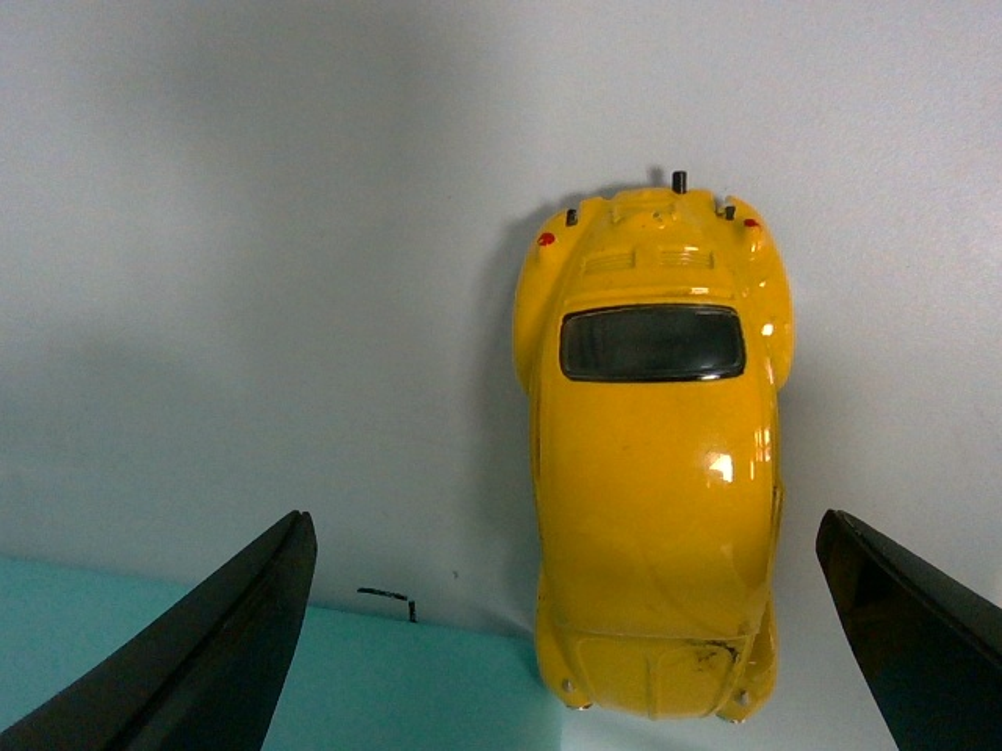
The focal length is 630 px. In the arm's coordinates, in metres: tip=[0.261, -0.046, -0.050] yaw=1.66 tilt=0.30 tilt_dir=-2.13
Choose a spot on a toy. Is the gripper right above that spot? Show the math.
Toy: at (658, 471)
Where the gripper would land: (555, 515)
Offset right in the image ≈ 0.015 m
Offset up in the image ≈ 0.016 m
Image right, in the arm's axes = (cos(yaw), sin(yaw)) = (cos(1.66), sin(1.66)) = (-0.089, 0.996)
Image up, in the arm's axes = (-sin(yaw), cos(yaw)) = (-0.996, -0.089)
Move = offset right × image right + offset up × image up = 0.015 × (-0.089, 0.996) + 0.016 × (-0.996, -0.089) = (-0.017, 0.014) m
New position = tip + move = (0.261, -0.046) + (-0.017, 0.014) = (0.244, -0.032) m
Distance to move = √((-0.017)² + 0.014²) = 0.022 m
Lined up (within 0.02 m)? 0.022 ≥ 0.02, so no
